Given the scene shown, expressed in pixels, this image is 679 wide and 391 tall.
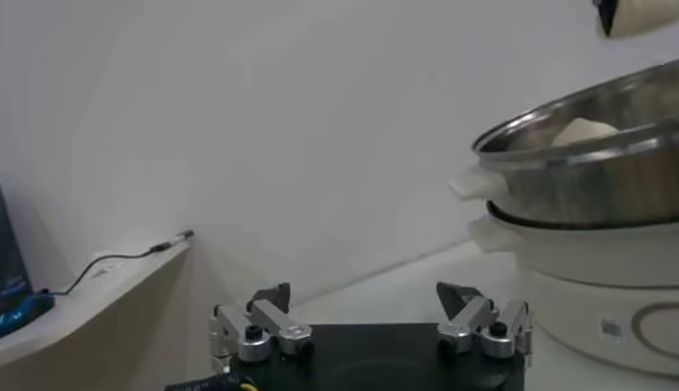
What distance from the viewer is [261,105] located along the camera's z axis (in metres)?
0.681

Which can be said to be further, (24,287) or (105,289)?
(24,287)

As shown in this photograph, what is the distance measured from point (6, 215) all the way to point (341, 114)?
0.653m

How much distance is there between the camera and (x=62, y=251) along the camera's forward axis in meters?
0.747

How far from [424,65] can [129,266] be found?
2.052 ft

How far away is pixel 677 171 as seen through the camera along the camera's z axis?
0.780 feet

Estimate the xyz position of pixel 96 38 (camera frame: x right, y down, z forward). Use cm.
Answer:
(-43.7, -28.2, 66.9)

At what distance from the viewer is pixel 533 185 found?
31.1 centimetres

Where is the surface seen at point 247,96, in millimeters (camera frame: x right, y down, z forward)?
(-169, -180, 679)

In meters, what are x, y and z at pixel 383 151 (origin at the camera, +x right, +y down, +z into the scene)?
(0.083, -0.081, 0.689)

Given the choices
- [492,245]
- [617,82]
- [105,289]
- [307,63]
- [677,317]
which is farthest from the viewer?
[307,63]

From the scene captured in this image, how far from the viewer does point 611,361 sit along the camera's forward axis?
1.029 feet

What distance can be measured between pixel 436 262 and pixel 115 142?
0.645 metres

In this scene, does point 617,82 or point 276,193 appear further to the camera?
point 276,193

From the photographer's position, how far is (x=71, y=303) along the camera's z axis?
1.739 ft

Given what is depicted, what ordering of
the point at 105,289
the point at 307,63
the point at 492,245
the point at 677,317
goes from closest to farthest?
the point at 677,317 < the point at 492,245 < the point at 105,289 < the point at 307,63

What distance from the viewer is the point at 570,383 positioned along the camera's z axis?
0.324 meters

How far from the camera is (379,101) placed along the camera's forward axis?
672mm

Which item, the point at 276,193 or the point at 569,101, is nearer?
the point at 569,101

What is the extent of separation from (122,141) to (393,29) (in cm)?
54.3

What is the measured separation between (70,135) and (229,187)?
1.035 ft

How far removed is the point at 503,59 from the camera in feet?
2.134

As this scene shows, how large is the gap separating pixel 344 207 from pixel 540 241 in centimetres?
42.2
